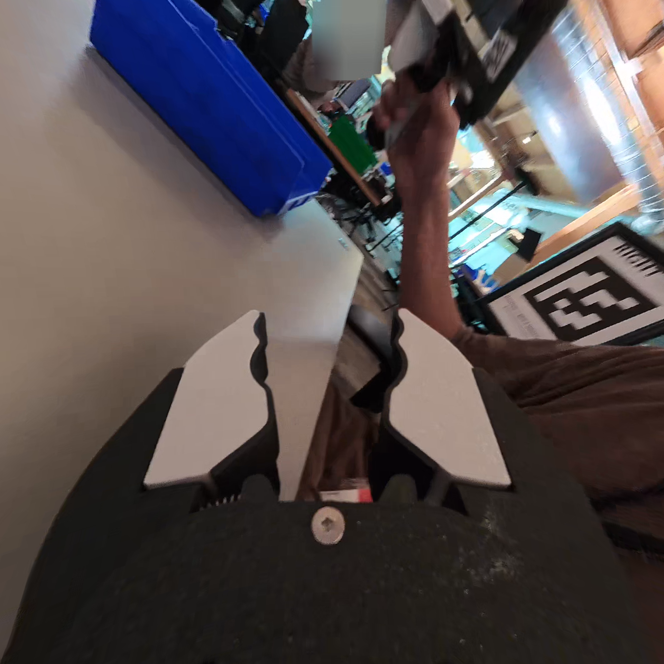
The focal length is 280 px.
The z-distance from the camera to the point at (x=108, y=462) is 6.3 cm.
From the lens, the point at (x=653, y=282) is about 50.1 cm away.
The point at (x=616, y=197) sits 329.2 cm from the camera.
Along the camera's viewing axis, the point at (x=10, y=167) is 17.9 cm out.
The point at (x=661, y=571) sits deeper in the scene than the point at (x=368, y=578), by 14.6 cm.
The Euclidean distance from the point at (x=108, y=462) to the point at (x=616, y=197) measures 496.3 cm.
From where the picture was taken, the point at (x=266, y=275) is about 33.6 cm away.
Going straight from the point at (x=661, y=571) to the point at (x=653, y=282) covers 53.5 cm.
